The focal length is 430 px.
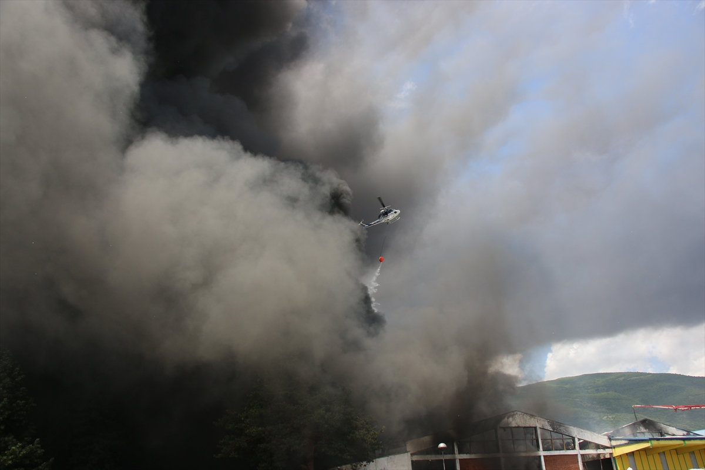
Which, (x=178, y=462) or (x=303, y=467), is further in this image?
(x=178, y=462)

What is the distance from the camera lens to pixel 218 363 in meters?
40.0

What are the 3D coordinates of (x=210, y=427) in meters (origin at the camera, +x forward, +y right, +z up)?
(43.34, -14.23, -19.22)

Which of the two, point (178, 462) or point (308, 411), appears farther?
point (178, 462)

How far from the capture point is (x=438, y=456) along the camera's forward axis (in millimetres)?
38781

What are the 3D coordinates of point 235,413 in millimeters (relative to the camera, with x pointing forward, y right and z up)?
(35375, -9554, -14582)

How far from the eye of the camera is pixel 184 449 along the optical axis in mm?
43500

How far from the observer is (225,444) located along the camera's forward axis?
1462 inches

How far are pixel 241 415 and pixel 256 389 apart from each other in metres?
2.22

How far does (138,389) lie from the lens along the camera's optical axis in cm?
4116

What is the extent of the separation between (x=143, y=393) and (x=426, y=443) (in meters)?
27.0

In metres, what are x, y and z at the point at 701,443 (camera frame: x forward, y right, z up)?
(35.25, 28.32, -16.92)

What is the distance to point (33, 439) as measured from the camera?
32.2 m

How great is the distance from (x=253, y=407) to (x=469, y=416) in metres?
22.5

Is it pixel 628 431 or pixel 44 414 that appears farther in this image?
pixel 628 431

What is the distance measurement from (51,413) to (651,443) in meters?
50.4

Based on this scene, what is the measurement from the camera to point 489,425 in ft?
129

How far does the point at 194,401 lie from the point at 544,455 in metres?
32.4

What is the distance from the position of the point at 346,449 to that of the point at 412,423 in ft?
47.0

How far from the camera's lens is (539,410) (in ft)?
160

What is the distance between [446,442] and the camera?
3922 centimetres
